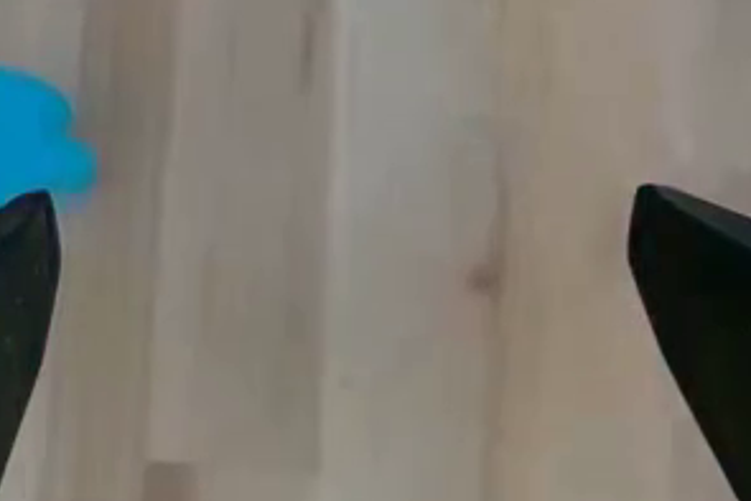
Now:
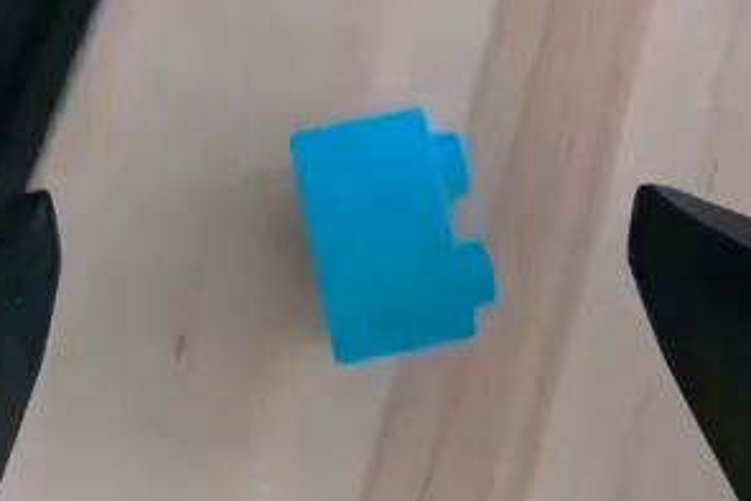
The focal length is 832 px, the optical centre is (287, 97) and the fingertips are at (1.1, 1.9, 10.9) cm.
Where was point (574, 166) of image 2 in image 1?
[150, 80]
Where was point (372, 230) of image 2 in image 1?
out of view
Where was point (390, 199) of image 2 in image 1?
[4, 126]
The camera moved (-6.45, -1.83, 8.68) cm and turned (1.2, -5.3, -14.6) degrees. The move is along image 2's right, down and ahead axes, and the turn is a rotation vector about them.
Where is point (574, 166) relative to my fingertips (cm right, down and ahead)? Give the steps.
Same point in image 1: (150, 80)
Lens distortion: small
Without the rotation = (150, 80) rotated by (-1.2, 5.3, 14.6) degrees = (234, 73)
Parallax in x = 234 - 574 = -340 px
Pixels from centre = 234 - 287 = -53 px
Depth = (focal length × move right - pixels from centre × move ahead) / parallax = (832 × (-6.45) - (-53) × 8.68) / (-340) = (-5366.4 - (-460.04)) / (-340) = -4906.36 / (-340) = 14.4 cm
Right of the camera = (x - centre x) × depth / focal length = (574 - 287) × 14.4 / 832 = 5.0 cm
Down from the camera = (y - centre y) × depth / focal length = (166 - 97) × 14.4 / 832 = 1.2 cm
Offset = (right, down, depth) - fingertips = (5.0, 1.2, 14.4) - (1.1, 1.9, 10.9) = (3.9, -0.7, 3.5) cm
Between the fingers? no
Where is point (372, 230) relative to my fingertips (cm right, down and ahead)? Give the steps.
Same point in image 1: out of view, so can't triangulate
Depth by eye ≈ 11.4 cm
Right of the camera = (x - centre x) × depth / focal length = (372 - 287) × 11.4 / 832 = 1.2 cm
Down from the camera = (y - centre y) × depth / focal length = (230 - 97) × 11.4 / 832 = 1.8 cm
Offset = (right, down, depth) - fingertips = (1.2, 1.8, 11.4) - (1.1, 1.9, 10.9) = (0.1, -0.1, 0.5) cm
Between the fingers? yes
